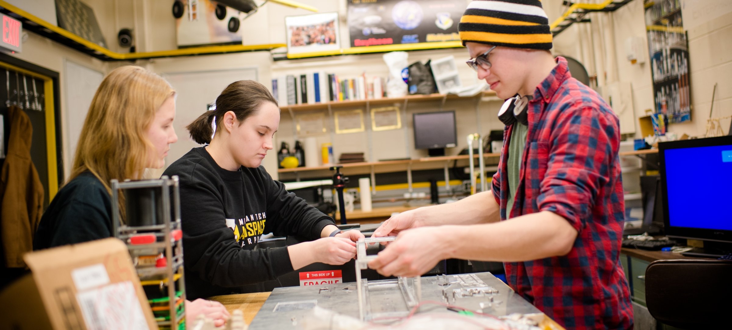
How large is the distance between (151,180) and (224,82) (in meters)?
4.07

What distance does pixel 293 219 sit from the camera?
1.74 metres

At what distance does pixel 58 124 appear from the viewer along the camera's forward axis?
3904 mm

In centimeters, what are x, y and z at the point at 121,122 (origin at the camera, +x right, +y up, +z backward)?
(-59, 10, -104)

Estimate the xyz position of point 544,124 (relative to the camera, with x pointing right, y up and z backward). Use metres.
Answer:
(0.44, 0.10, -1.05)

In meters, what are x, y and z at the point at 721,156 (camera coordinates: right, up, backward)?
(1.62, 0.04, -1.97)

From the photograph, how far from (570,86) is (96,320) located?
3.59 feet

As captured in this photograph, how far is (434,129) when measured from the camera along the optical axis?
470 cm

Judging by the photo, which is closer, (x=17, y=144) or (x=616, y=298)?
(x=616, y=298)

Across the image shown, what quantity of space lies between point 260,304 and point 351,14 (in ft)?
13.7

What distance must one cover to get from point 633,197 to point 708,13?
54.7 inches

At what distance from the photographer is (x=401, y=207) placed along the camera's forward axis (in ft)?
15.0

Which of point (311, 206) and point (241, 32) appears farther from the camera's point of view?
point (241, 32)

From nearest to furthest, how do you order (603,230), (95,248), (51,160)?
(95,248)
(603,230)
(51,160)

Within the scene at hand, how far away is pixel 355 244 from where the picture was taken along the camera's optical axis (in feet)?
4.23

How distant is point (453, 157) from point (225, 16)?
9.11 ft

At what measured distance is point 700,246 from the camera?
2.22m

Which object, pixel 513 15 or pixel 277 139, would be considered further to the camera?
pixel 277 139

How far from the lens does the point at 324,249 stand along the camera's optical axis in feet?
4.04

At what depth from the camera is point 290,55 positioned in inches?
186

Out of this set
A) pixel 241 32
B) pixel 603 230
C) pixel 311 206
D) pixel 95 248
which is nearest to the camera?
pixel 95 248

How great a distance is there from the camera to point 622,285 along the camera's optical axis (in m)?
1.06

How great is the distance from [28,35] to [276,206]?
3.27m
